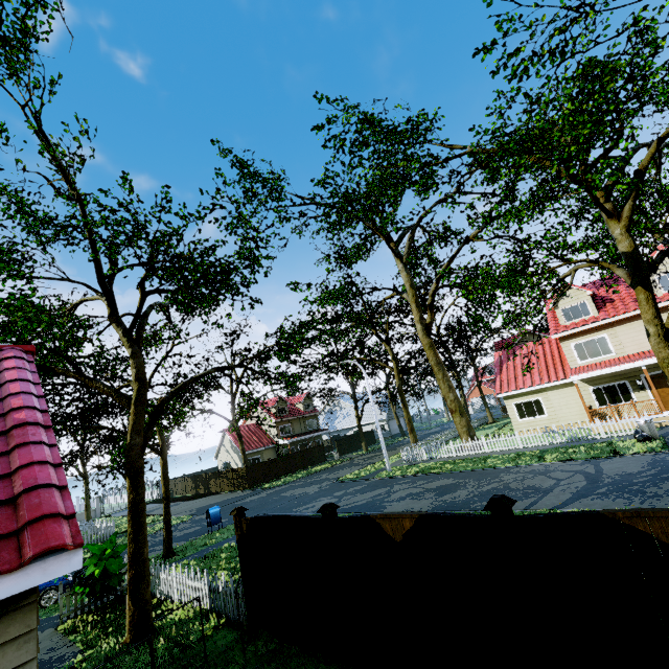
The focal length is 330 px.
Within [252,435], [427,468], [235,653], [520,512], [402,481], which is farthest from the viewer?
[252,435]

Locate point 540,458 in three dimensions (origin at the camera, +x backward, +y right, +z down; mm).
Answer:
(-17625, 10878, 6527)

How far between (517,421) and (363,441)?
21845mm

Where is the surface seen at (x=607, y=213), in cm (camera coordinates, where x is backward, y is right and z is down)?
(-864, 706, -312)

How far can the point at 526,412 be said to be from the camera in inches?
974

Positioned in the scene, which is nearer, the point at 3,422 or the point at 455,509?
the point at 3,422

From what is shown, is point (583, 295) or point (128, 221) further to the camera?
point (583, 295)

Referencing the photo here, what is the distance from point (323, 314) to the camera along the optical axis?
38.4m

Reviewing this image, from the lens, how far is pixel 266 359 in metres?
45.1

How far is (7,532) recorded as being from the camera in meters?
3.37

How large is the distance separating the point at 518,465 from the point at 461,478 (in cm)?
304

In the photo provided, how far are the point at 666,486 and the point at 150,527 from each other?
2984 centimetres

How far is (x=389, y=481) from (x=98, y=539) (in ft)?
68.8

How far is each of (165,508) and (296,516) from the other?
1266cm

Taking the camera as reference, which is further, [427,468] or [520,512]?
[427,468]

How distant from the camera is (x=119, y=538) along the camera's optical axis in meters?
22.6

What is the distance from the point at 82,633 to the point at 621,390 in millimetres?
27617

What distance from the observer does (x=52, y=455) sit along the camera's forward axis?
4.40 meters

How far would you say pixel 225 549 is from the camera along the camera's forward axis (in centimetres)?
1403

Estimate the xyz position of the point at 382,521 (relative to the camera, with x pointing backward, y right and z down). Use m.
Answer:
(-5.29, 0.75, 2.95)

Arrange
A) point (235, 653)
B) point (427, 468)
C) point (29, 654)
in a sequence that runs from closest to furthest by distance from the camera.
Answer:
point (29, 654), point (235, 653), point (427, 468)

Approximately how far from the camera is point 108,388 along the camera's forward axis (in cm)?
947

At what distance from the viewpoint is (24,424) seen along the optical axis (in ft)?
15.1
